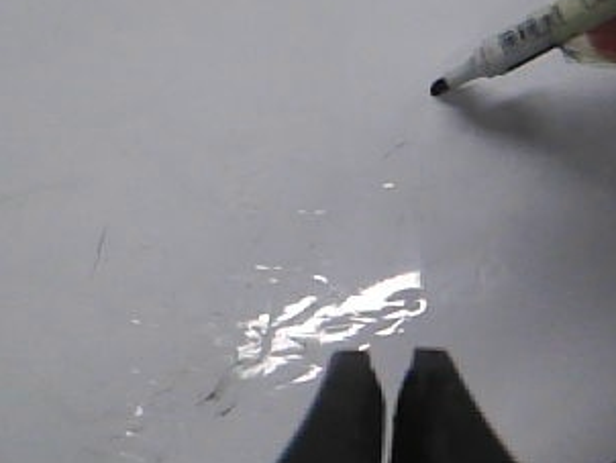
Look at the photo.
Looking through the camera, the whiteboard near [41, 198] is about 31.2 centimetres away.
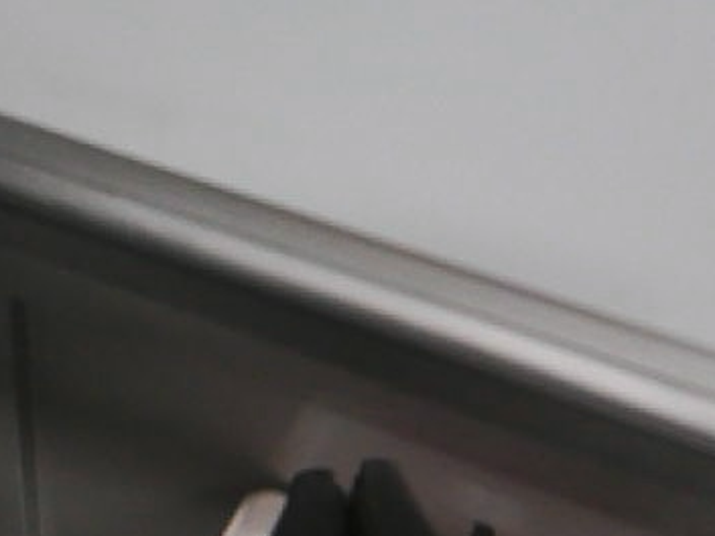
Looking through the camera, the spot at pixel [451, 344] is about 22.2 centimetres away.
